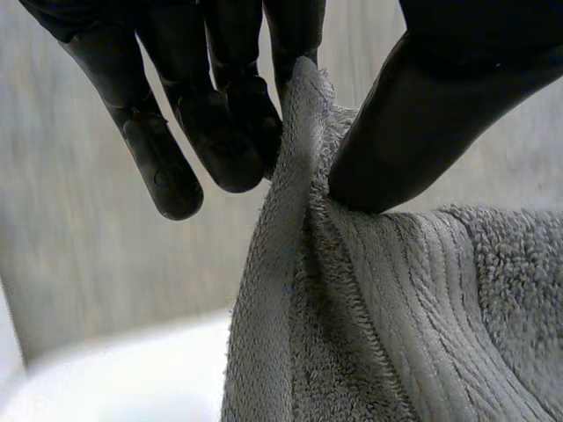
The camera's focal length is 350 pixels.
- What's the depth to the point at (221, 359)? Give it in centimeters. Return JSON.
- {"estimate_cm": 45.1}
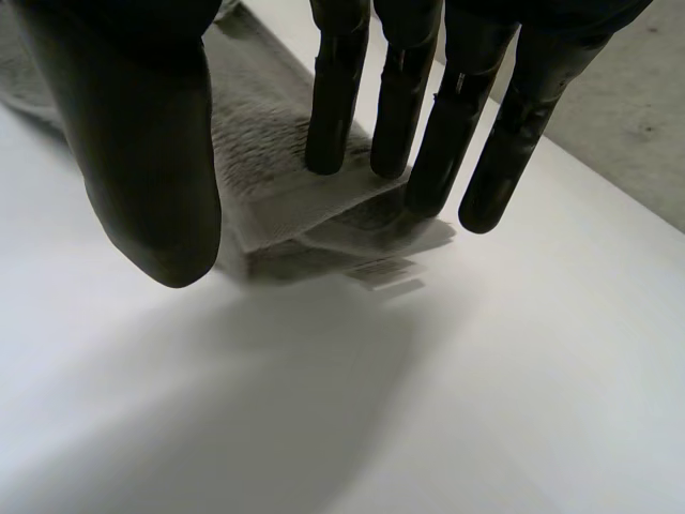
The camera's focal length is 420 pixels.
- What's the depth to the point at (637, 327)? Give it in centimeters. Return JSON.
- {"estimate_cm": 29.5}
